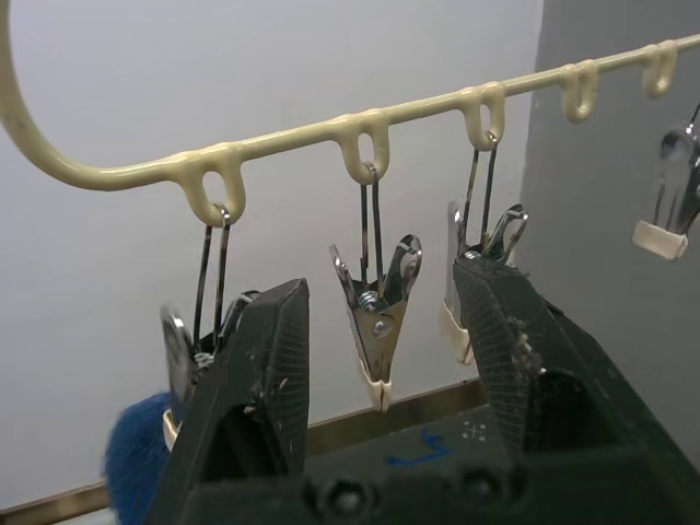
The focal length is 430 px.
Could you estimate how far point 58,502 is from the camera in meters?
0.792

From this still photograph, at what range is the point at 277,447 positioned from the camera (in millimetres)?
69

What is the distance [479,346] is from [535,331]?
0.019m

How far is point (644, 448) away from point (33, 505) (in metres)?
1.057

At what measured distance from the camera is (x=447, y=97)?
0.147m

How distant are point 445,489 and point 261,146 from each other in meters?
0.107

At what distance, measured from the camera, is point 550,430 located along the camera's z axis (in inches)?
2.64

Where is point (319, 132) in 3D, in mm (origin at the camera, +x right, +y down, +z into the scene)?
(-10, -40, 136)

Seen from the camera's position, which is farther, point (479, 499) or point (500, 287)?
point (500, 287)

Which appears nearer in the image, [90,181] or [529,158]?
[90,181]

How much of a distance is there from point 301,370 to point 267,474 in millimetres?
23

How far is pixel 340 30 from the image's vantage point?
2.130 ft

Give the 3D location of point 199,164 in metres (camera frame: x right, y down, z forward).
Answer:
(-0.043, -0.027, 0.122)

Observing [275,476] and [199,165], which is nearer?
[275,476]

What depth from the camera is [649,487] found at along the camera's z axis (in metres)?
0.049

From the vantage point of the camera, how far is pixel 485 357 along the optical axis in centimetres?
8.3

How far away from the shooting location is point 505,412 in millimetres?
75

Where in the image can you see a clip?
[376,329]
